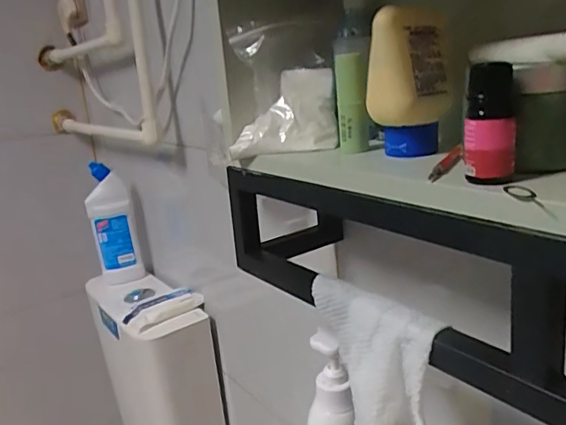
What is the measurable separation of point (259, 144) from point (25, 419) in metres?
1.427

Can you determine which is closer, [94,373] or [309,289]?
[309,289]

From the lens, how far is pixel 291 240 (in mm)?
528

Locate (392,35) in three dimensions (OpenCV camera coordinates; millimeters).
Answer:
(70, -112, 325)

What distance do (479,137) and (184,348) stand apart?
785 millimetres

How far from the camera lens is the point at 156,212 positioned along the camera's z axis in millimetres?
1090

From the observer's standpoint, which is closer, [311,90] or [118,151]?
[311,90]

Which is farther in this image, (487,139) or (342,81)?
(342,81)

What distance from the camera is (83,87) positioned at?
1197 millimetres

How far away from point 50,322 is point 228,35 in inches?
47.54

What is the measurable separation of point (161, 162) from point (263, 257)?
581mm

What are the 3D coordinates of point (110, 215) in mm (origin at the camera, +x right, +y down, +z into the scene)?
(-349, 7, 1053)

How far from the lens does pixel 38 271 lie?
4.459ft

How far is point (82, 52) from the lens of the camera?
3.415 feet

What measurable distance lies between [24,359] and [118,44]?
98.3 cm

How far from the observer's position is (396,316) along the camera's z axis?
0.335 m

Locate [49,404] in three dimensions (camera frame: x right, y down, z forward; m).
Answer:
(-0.658, 0.542, 1.470)

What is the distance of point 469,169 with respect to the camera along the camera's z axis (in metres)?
0.267

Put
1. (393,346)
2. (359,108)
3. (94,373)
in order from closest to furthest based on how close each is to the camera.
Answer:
1. (393,346)
2. (359,108)
3. (94,373)

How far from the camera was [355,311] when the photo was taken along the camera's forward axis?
0.363m

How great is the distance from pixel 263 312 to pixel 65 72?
746mm

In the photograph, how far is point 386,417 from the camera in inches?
13.17

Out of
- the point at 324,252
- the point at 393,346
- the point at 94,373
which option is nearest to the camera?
the point at 393,346
